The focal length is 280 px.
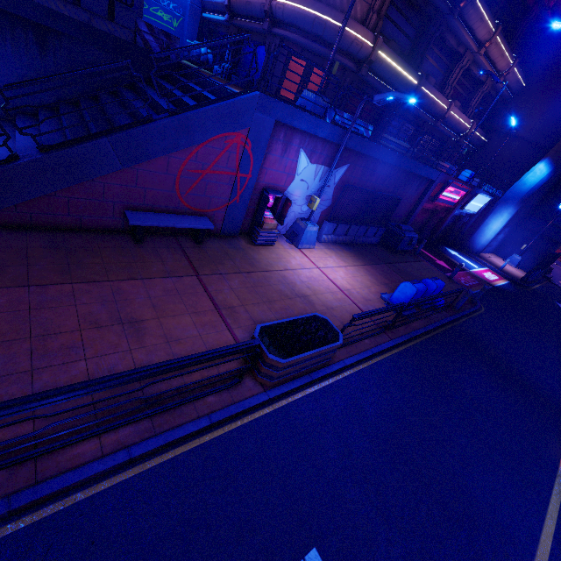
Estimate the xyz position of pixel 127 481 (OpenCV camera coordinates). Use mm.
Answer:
(-2135, 2809, 3916)

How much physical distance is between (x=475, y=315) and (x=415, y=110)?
1494 centimetres

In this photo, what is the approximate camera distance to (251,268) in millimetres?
9219

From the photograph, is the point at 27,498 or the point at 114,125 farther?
the point at 114,125

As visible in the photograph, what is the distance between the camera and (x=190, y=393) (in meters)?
5.07

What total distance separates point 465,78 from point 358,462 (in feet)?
93.8

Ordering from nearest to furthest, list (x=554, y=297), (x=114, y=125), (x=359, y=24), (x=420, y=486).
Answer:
(x=420, y=486) → (x=114, y=125) → (x=359, y=24) → (x=554, y=297)

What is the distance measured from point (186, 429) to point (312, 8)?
18.2 m

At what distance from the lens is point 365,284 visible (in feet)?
37.7

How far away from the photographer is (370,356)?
26.1 feet

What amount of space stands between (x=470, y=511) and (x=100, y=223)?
10.9 meters

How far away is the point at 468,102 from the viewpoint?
78.2ft

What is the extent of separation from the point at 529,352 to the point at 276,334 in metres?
13.1

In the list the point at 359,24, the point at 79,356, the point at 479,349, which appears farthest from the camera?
the point at 359,24

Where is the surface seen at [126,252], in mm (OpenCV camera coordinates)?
(-4158, -770, 7582)

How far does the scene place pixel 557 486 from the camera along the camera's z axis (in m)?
6.75

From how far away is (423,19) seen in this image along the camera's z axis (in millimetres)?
16688

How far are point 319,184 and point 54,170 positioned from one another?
8832 mm

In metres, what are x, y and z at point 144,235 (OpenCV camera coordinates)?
(-4.13, -1.37, 8.51)

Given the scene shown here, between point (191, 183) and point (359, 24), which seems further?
point (359, 24)

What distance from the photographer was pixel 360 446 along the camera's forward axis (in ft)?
18.6

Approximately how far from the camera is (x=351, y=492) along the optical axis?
4.90 meters

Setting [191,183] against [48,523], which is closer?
[48,523]
